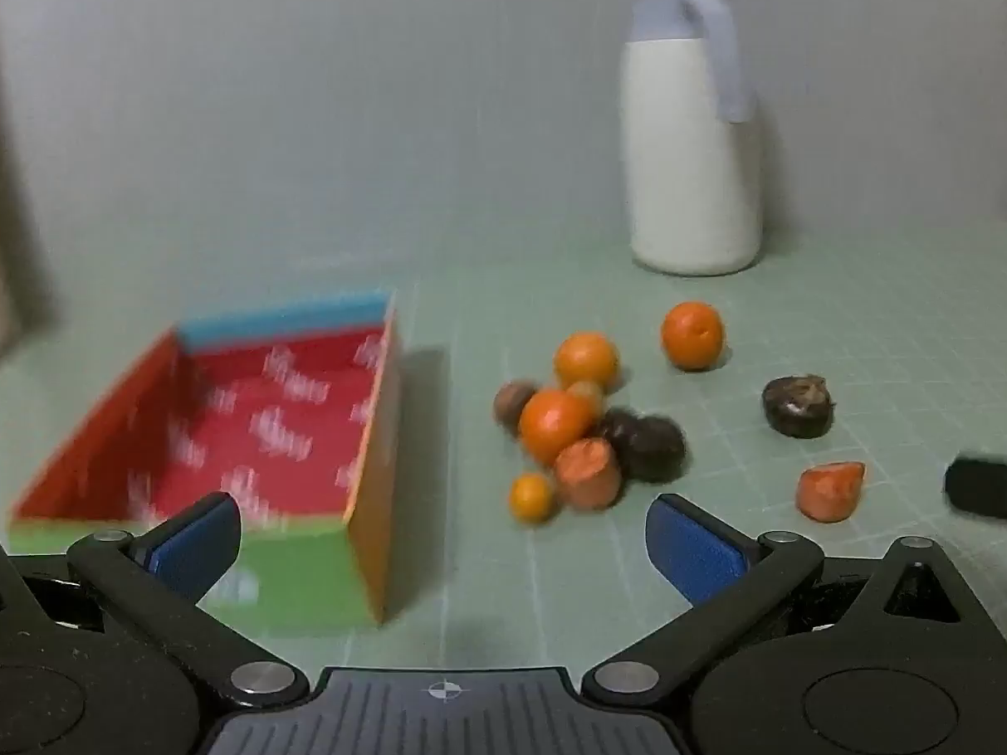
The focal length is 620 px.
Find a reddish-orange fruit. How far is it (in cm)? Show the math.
Location: (692, 335)
Edge pixels: (687, 302), (697, 370)
Apparent size = sqrt((697 - 687)**2 + (370 - 302)**2) = 69 px
Real size ~ 4.2 cm
Distance from the camera = focal length * real size / apparent size = 620 * 4.2 / 69 = 37.7 cm
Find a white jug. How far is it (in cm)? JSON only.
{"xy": [687, 103], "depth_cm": 45.6}
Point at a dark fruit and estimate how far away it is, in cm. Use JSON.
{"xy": [799, 406], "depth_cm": 28.7}
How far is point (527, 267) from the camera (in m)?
0.612
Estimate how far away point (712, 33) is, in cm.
39.9
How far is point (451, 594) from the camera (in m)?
0.243
